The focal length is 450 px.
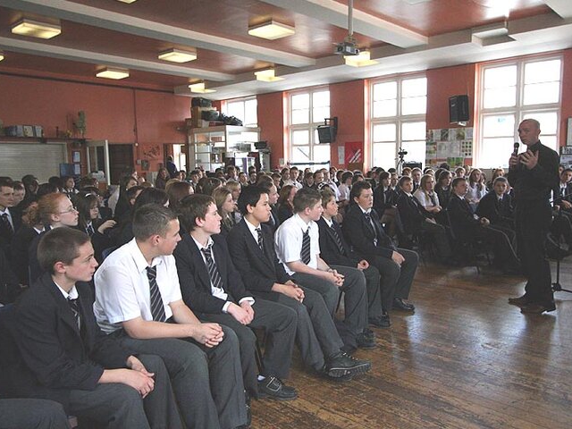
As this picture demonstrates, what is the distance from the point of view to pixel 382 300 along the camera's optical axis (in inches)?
153

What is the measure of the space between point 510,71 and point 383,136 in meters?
3.47

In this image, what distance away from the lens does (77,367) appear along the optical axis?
1825mm

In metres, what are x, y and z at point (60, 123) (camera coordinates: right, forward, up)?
(-6.06, 12.24, 2.44)

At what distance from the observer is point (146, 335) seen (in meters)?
2.17

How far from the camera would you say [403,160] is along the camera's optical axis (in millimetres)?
11137

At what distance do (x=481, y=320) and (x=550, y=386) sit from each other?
1151 millimetres

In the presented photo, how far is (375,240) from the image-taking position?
4205 millimetres

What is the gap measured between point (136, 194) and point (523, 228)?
369cm

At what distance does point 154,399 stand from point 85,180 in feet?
17.6

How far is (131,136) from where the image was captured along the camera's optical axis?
45.1 ft

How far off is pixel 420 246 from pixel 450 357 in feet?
10.8

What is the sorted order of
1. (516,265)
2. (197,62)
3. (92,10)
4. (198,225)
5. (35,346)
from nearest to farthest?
(35,346) < (198,225) < (516,265) < (92,10) < (197,62)

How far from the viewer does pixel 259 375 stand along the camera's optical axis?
2.80m

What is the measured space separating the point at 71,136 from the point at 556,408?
12610mm

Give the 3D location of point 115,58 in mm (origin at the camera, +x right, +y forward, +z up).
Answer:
(-3826, 10207, 3512)

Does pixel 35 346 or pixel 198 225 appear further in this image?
pixel 198 225

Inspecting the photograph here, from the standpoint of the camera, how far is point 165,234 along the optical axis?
88.4 inches

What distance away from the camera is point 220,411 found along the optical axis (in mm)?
2258

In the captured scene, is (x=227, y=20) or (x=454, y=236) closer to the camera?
(x=454, y=236)

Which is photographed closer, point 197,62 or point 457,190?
point 457,190

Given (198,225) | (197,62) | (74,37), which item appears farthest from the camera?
(197,62)

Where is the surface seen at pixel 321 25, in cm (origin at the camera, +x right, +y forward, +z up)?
(62, 782, 331)
